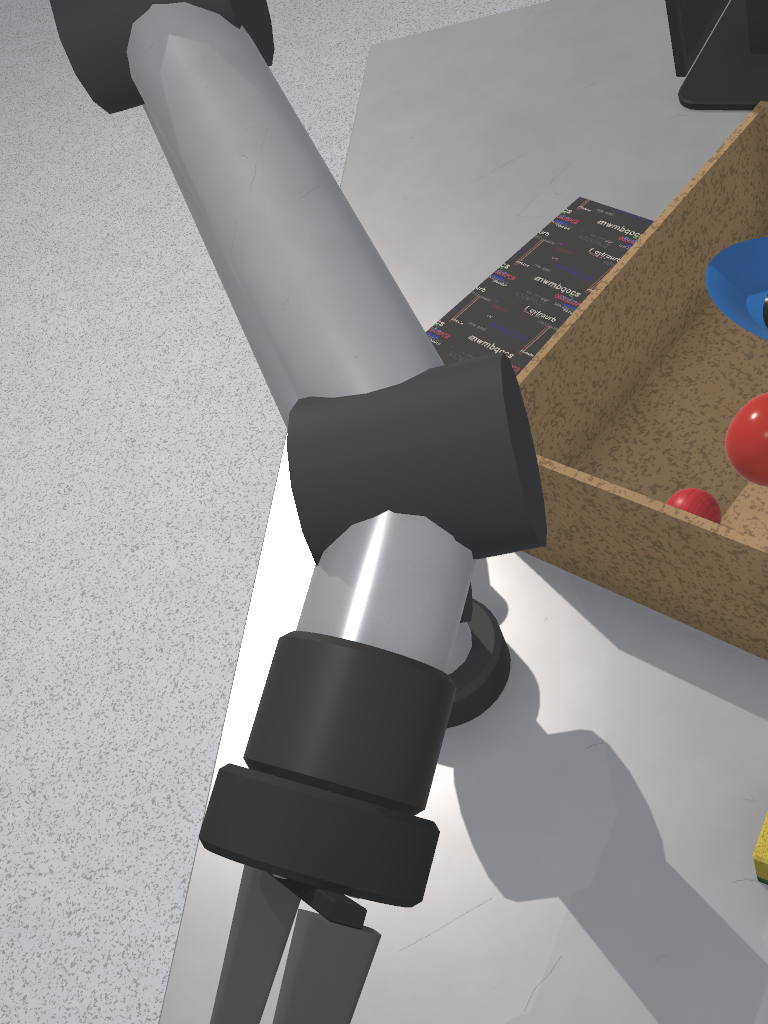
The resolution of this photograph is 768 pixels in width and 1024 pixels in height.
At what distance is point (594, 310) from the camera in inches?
34.65

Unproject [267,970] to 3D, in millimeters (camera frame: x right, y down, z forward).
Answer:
(-43, 170, 447)

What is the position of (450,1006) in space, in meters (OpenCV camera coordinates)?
(0.039, 0.287, 0.698)

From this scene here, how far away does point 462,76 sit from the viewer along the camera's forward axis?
137.8 cm

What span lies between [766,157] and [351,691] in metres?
0.77

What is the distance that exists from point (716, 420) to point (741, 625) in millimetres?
211

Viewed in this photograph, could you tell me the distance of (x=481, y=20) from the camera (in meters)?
1.45

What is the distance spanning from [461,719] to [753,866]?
208 mm

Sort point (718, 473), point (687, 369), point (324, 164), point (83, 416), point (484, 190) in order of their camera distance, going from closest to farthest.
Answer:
point (324, 164)
point (718, 473)
point (687, 369)
point (484, 190)
point (83, 416)

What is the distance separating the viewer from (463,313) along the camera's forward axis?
1059 mm

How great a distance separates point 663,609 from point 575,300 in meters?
0.32

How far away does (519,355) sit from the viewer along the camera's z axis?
1001 mm

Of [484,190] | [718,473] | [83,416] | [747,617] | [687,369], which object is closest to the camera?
[747,617]

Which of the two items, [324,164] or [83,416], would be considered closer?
[324,164]

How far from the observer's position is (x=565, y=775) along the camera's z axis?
0.77m

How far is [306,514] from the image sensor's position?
415 millimetres

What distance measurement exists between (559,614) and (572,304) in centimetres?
30.3

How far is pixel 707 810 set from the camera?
0.73 meters

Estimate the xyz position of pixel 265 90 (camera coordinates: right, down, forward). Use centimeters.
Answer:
(-4.9, -17.3, 49.4)

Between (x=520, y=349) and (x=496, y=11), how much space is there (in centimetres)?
217.8

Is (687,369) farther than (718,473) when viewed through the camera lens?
Yes

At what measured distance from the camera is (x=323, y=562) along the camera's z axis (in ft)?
1.37
